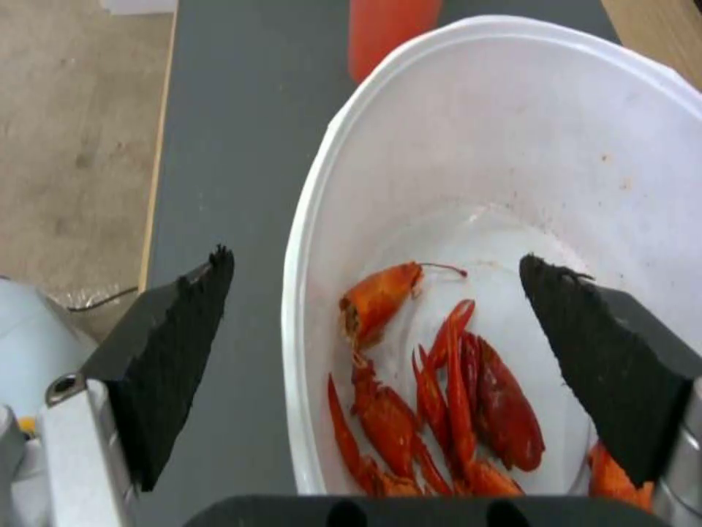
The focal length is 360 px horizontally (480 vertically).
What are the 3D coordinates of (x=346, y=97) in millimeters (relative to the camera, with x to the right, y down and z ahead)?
(-3, -94, 270)

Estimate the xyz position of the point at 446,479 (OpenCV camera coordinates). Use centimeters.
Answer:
(5.0, 8.6, 18.5)

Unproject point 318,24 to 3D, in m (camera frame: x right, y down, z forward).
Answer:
(-0.028, -0.148, 0.295)

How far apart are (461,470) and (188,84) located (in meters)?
0.263

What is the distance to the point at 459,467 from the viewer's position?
0.177 m

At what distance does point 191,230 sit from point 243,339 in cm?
6.4

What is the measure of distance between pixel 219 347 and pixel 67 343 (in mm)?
705

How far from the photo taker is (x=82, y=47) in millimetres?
1206

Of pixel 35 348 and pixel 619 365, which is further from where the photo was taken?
pixel 35 348

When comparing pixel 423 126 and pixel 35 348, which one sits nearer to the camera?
pixel 423 126

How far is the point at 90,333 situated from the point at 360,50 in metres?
0.970

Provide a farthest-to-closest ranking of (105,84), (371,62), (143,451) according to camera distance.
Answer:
(105,84), (371,62), (143,451)

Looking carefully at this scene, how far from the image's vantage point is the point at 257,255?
0.722ft

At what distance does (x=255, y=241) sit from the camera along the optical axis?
0.223 metres

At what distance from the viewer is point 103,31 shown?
1237mm

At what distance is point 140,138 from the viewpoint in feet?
3.620

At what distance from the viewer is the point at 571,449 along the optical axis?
200mm

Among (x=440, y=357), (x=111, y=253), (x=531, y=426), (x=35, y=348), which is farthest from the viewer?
(x=111, y=253)

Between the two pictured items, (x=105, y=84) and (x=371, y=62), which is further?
(x=105, y=84)

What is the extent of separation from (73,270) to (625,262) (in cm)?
117.3

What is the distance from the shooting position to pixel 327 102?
267 millimetres

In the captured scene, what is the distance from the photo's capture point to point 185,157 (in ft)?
0.785

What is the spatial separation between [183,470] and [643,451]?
18.6cm
